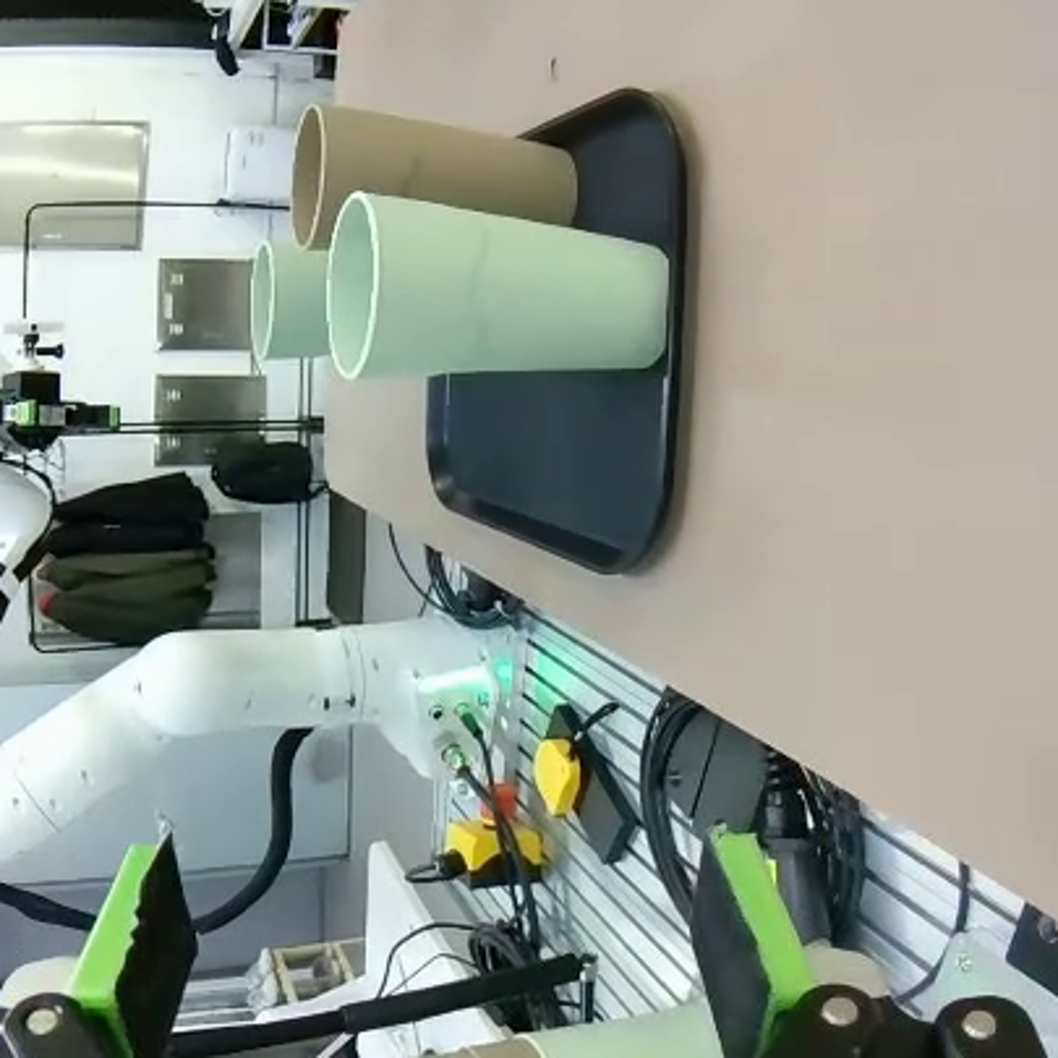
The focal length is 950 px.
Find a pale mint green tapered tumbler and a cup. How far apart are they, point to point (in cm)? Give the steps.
Pale mint green tapered tumbler: pixel (440, 291), depth ≈ 39.1 cm
Cup: pixel (351, 152), depth ≈ 46.3 cm
Difference in the image plane ≈ 11.5 cm
Depth difference = 46.3 − 39.1 = 7.2 cm
Total distance = √(difference in the image plane² + depth difference²) = √(11.5² + 7.2²) = 13.6 cm
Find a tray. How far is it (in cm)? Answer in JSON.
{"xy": [555, 461], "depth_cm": 58.3}
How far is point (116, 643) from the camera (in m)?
4.187
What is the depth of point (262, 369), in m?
4.276
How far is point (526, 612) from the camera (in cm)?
95.9
